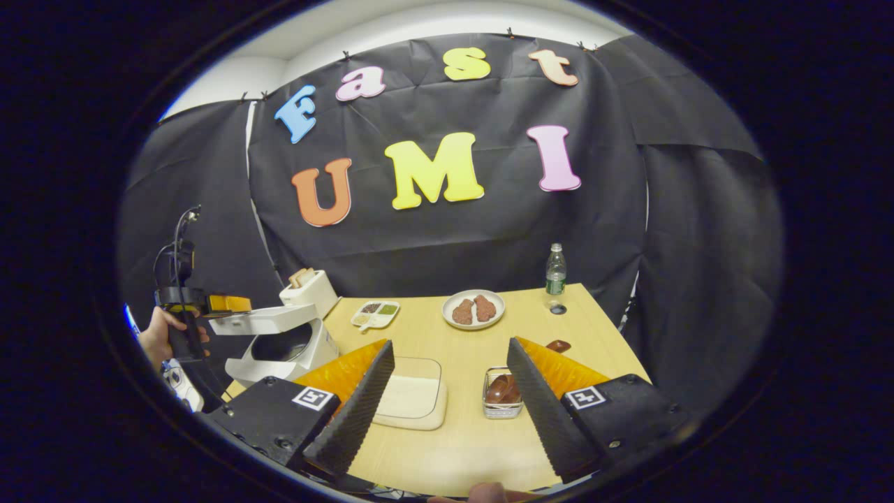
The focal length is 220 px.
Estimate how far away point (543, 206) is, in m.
0.798
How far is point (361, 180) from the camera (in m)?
0.824
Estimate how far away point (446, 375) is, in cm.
46.5
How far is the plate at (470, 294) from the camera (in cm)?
72.7
